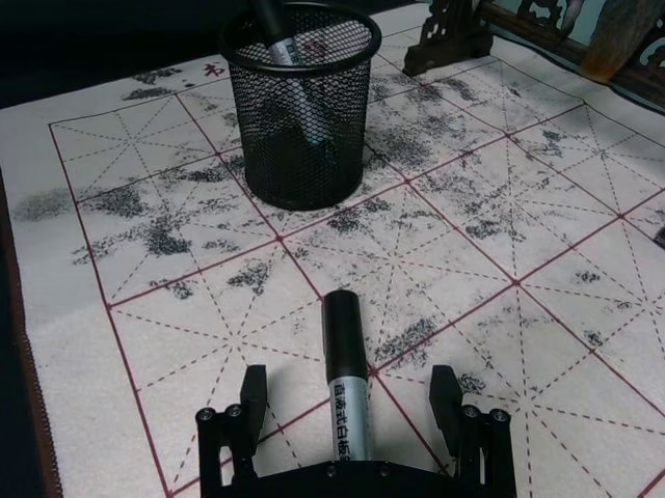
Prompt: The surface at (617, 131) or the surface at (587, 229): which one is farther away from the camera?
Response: surface at (617, 131)

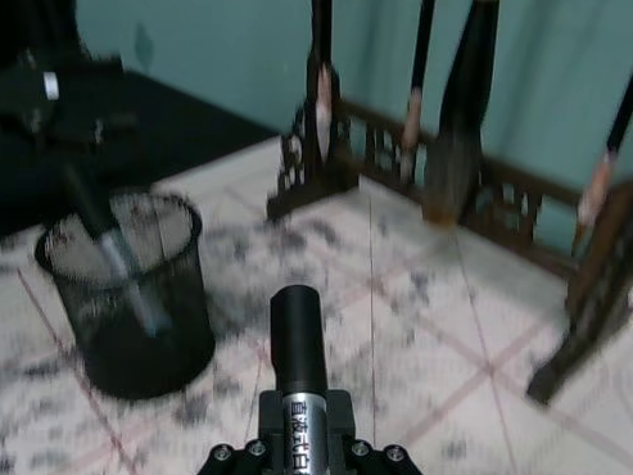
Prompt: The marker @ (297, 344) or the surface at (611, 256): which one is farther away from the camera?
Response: surface at (611, 256)

